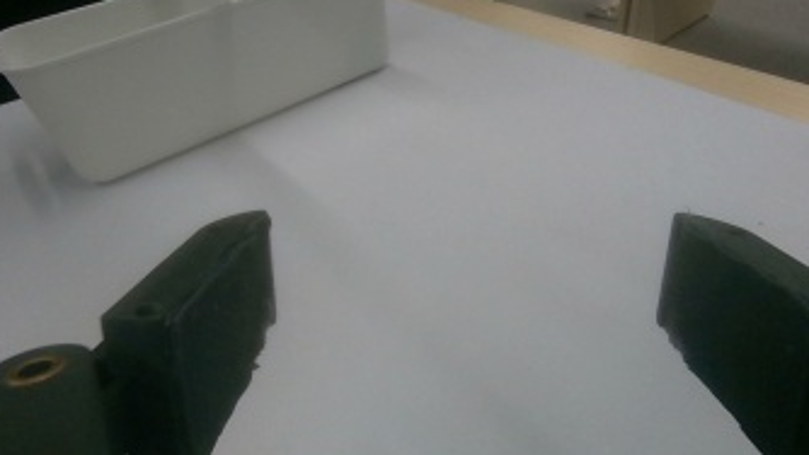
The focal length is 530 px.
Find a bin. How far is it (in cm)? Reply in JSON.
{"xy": [199, 54], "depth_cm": 36.2}
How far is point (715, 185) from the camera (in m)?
0.31
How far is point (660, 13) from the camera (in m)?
1.88
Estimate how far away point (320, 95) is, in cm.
44.0
